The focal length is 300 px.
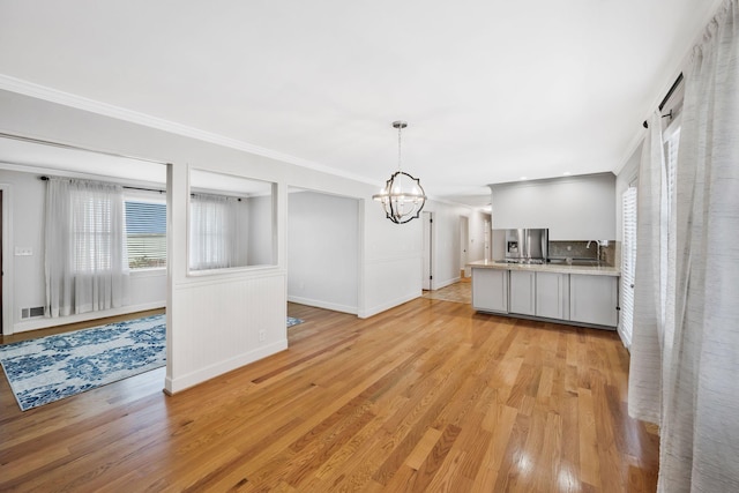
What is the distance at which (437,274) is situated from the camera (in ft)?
26.5

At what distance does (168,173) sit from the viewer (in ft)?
9.58

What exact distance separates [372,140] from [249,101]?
1.36m

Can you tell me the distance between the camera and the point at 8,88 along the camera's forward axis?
204 cm

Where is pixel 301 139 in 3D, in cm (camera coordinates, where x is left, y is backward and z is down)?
(74, -326, -117)

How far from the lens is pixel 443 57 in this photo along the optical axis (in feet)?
5.95

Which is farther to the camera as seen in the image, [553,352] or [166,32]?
[553,352]

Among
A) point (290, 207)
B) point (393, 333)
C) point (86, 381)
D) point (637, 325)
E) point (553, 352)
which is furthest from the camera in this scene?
point (290, 207)

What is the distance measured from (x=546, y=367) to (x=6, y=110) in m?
5.23

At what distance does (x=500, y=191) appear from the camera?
19.9ft

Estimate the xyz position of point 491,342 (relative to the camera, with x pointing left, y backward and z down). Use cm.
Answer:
(-171, -420, 134)

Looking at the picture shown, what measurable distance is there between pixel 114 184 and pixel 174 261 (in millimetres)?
3892

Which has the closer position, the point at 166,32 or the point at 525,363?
the point at 166,32

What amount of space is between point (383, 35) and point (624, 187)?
4.43m

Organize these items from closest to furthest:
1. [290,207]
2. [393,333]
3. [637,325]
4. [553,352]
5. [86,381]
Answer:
[637,325]
[86,381]
[553,352]
[393,333]
[290,207]

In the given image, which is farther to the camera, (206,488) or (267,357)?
(267,357)

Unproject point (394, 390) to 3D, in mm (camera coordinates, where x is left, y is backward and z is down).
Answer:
(-241, -2906, 1402)

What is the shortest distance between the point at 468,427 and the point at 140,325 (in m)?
5.25

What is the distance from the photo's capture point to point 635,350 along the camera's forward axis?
2141 millimetres

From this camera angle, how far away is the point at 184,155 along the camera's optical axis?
2.95 meters

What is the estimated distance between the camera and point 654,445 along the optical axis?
83.5 inches

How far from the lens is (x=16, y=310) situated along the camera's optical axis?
14.8 ft

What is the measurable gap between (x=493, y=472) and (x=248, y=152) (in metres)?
3.72
